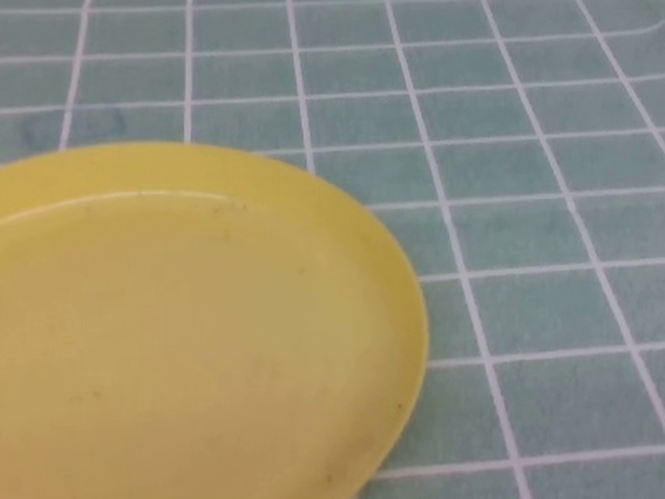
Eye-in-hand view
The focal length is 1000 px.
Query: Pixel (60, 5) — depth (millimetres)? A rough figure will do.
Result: 458 millimeters
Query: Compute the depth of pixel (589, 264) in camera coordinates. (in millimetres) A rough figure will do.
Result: 336 millimeters
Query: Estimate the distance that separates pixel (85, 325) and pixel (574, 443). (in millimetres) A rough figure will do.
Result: 152 millimeters
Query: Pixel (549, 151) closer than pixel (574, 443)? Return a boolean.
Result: false
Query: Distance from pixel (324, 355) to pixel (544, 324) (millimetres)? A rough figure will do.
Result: 71 millimeters
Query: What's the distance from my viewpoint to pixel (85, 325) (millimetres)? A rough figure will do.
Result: 316 millimeters
